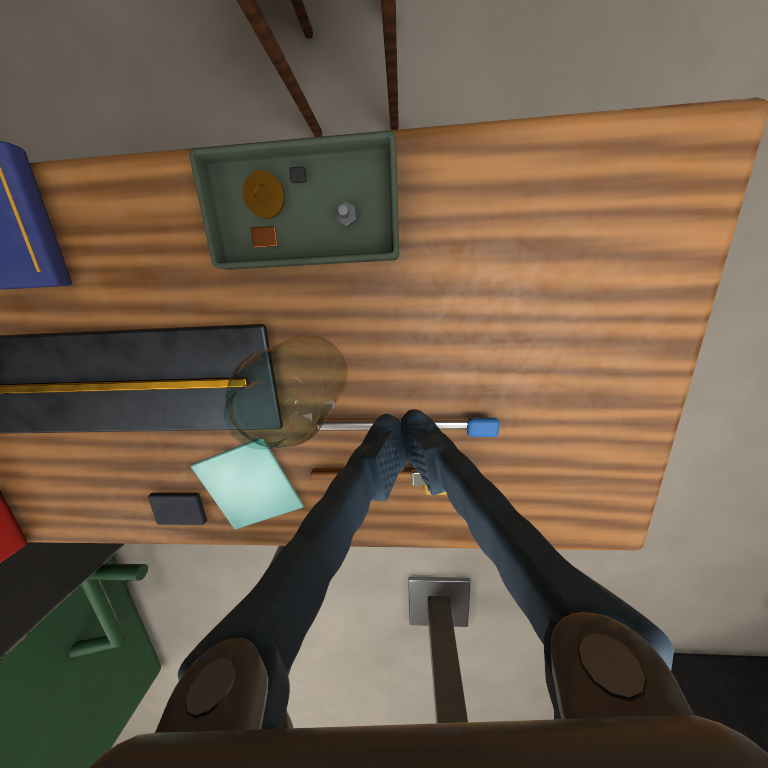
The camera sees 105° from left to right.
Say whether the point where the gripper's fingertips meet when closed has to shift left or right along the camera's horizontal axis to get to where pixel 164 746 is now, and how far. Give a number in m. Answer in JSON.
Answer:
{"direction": "left", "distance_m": 0.046}

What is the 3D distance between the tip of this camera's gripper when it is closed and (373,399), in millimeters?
312

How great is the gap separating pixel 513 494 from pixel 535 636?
201.1 centimetres

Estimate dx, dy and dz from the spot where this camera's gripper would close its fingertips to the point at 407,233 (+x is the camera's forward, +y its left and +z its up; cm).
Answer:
(23.0, -2.1, 24.0)

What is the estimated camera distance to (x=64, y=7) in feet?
3.30

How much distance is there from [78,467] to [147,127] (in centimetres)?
129.0

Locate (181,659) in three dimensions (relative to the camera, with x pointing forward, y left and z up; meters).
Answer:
(2.100, 1.463, -1.990)

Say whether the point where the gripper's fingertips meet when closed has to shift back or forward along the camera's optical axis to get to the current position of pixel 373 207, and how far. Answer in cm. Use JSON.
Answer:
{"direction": "forward", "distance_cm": 21.9}

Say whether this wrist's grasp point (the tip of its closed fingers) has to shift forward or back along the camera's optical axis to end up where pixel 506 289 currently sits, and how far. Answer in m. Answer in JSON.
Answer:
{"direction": "forward", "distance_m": 0.245}

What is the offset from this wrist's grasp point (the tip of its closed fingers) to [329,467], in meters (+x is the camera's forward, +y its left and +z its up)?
(0.356, 0.111, -0.122)

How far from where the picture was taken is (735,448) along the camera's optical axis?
1352 millimetres

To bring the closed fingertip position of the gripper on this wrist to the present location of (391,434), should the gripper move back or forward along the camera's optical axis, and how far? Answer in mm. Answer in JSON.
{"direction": "back", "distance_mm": 20}

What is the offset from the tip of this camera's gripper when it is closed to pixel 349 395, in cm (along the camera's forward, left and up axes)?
(31.1, 6.9, 1.1)

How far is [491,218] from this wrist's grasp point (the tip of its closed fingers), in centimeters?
36.1

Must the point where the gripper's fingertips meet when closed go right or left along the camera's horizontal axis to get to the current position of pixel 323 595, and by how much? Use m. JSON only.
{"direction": "left", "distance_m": 0.032}

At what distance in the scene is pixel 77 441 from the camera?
1.792ft

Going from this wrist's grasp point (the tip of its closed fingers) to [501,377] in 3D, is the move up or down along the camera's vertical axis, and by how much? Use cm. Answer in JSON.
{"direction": "up", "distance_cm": 4.1}

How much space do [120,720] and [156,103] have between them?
328.5 centimetres

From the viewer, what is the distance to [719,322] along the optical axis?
3.903 feet

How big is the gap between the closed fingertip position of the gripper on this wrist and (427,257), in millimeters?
321
